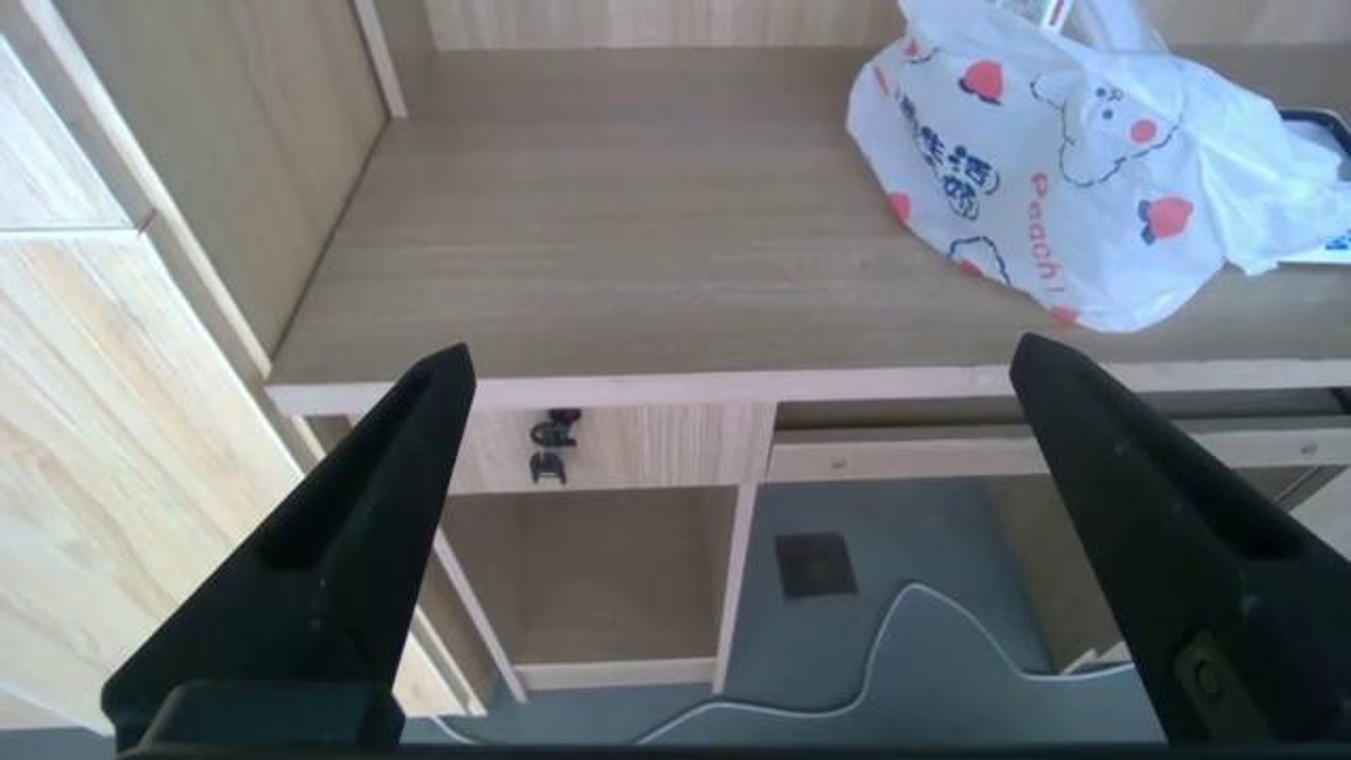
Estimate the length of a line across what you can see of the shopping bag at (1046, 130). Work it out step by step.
Real size ~ 26.5 cm
Endpoints: (893, 43), (1277, 263)
Size in pixels = sqrt((1277 - 893)**2 + (263 - 43)**2) = 443 px
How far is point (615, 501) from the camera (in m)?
1.04
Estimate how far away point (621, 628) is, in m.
0.92
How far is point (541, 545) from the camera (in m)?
0.99
